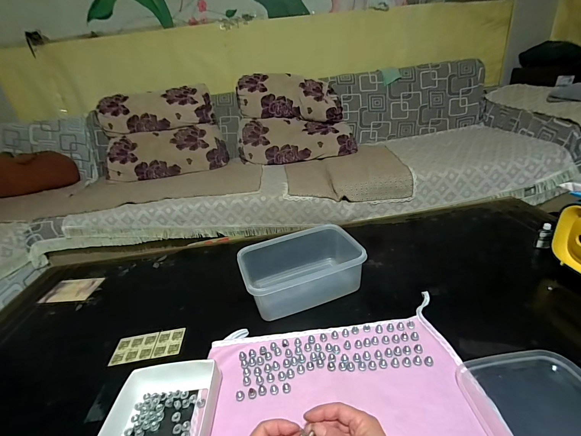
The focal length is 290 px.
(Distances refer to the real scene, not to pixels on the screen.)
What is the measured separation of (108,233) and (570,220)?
1506 mm

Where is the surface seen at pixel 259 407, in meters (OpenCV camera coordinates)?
(-0.044, 0.271, 0.413)

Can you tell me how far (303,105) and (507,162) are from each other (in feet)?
3.561

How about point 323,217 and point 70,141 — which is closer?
point 323,217

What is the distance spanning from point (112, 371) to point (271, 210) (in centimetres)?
87.7

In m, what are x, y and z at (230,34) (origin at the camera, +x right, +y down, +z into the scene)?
(-0.376, -1.148, 1.815)

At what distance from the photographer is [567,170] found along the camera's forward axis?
1375 millimetres

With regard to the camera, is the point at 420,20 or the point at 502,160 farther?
the point at 420,20

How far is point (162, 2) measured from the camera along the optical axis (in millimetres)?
1705

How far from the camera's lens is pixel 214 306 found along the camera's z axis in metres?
0.612

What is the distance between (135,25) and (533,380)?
2.302 m

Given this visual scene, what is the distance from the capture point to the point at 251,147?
1695 mm

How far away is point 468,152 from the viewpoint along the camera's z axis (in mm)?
1507

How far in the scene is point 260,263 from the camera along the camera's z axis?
656 mm

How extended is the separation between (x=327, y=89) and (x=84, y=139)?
150.3cm

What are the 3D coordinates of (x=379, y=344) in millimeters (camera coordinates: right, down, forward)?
(143, 204, 468)

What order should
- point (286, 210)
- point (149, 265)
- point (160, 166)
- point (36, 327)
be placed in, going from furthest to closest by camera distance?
point (160, 166)
point (286, 210)
point (149, 265)
point (36, 327)

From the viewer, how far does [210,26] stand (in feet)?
5.744

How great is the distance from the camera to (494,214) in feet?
2.586

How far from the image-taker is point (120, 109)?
5.244 ft

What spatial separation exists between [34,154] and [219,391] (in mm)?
1878

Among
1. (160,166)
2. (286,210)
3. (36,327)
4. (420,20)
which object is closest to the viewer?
(36,327)
